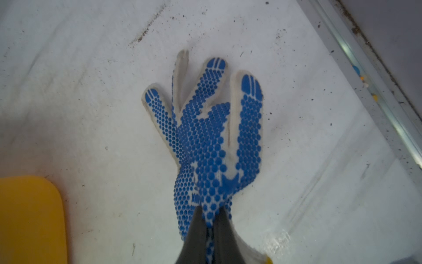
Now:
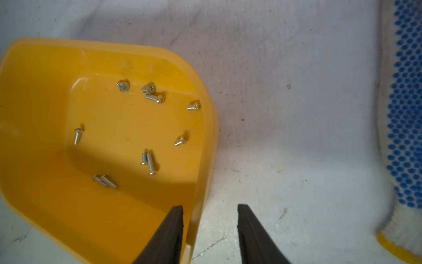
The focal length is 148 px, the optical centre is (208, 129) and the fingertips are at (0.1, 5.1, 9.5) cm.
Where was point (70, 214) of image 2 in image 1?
out of view
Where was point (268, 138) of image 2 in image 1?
[105, 192]
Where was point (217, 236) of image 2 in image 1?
out of view
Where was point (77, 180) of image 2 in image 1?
out of view
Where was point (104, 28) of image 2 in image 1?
out of view
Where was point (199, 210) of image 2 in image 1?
out of view
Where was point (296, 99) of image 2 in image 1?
[114, 155]
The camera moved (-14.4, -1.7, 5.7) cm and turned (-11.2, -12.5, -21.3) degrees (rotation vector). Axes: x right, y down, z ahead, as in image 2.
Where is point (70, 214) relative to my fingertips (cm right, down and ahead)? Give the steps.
In image 1: out of view, so can't triangulate
Depth ≈ 15.2 cm
Right of the camera ≈ -14.2 cm
Down from the camera ≈ 8.1 cm
Offset = (right, down, depth) − fingertips = (-14.2, 8.1, 15.2) − (0.1, 5.1, 9.5) = (-14.3, 3.0, 5.7) cm
Would closing now pinch that exact spot? no
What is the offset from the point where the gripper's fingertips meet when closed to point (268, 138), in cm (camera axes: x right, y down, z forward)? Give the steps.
In image 1: (105, 192)
Lens distortion: small
With the camera's turn undone = (105, 192) rotated by (11.2, 12.5, 21.3) degrees = (141, 126)
Disparity in x = 141 − 268 = -127 px
Pixels from centre = 141 − 208 = -67 px
Depth = (focal length × move right − pixels from centre × move ahead) ÷ disparity = (148 × (-14.4) − (-67) × 5.7) ÷ (-127) = (-2131.2 − (-381.9)) ÷ (-127) = -1749.3 ÷ (-127) = 13.8 cm
Right of the camera = (x − centre x) × depth ÷ focal length = (268 − 208) × 13.8 ÷ 148 = 5.6 cm
Down from the camera = (y − centre y) × depth ÷ focal length = (138 − 129) × 13.8 ÷ 148 = 0.8 cm
Offset = (right, down, depth) − fingertips = (5.6, 0.8, 13.8) − (0.1, 5.1, 9.5) = (5.5, -4.3, 4.3) cm
Would closing now pinch that exact spot? no
